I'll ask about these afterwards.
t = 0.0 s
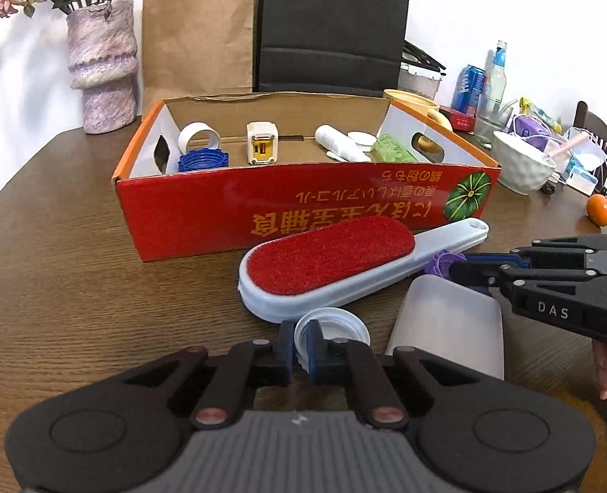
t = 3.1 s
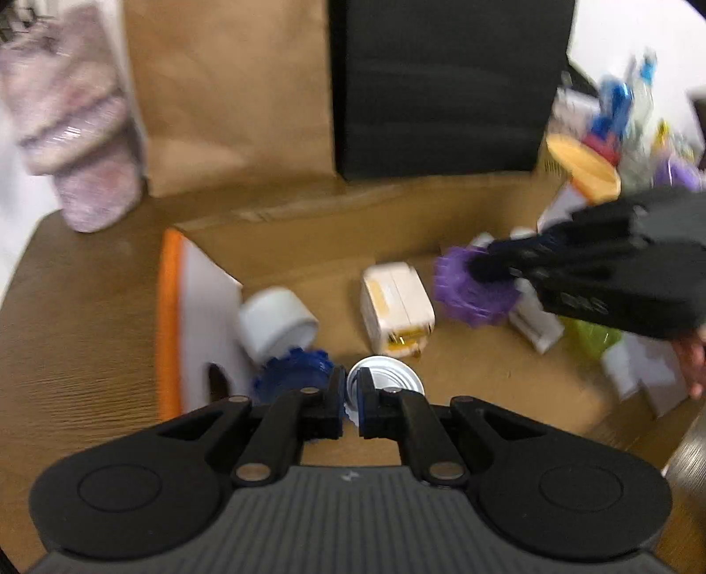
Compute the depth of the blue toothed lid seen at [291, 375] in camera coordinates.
around 17.4 cm
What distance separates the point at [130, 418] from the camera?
around 17.3 cm
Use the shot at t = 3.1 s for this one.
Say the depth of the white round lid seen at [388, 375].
around 16.2 cm
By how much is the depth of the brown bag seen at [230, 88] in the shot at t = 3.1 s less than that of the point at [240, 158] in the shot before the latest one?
9.5 cm
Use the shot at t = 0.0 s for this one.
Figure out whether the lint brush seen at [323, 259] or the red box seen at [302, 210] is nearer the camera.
the lint brush
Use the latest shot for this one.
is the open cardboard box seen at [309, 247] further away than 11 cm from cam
yes
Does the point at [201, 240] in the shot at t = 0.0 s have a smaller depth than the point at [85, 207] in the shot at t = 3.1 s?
yes
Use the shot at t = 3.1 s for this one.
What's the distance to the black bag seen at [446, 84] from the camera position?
around 26.6 cm
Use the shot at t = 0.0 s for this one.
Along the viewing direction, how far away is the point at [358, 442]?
around 4.9 cm
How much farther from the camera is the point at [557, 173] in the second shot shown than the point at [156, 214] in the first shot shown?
6.8 cm
